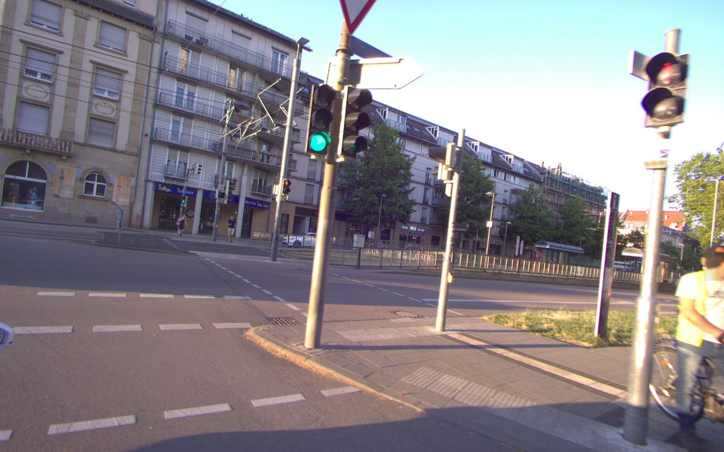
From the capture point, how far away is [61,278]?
7.02 metres

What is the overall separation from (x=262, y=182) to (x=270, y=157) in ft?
10.7

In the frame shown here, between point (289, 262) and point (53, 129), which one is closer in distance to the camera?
point (289, 262)

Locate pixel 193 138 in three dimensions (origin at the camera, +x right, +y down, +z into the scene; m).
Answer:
(-14.53, -8.06, 31.81)

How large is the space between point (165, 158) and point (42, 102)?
8241mm

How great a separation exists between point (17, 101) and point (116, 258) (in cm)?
2400

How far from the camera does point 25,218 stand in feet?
85.0

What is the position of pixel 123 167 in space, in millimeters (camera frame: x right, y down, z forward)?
(-18703, -5179, 28964)

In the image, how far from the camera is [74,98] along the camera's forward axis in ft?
88.8

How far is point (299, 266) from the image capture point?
15169mm

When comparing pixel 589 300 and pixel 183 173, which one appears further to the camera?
pixel 183 173

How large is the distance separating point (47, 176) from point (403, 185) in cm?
3084

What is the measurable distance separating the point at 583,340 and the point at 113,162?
3261 cm

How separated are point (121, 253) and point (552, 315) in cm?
1313

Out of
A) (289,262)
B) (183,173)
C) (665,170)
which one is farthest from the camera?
(183,173)

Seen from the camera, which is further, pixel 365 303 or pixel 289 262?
pixel 289 262

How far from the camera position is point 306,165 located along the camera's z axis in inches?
1667

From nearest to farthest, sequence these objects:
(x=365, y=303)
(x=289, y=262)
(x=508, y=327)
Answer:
(x=508, y=327) < (x=365, y=303) < (x=289, y=262)

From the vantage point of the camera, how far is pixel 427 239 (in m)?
53.7

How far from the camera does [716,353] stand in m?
3.16

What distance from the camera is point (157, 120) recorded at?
3035 centimetres

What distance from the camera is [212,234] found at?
3727 centimetres

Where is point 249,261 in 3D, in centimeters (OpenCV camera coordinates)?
(-439, 96, 1429)
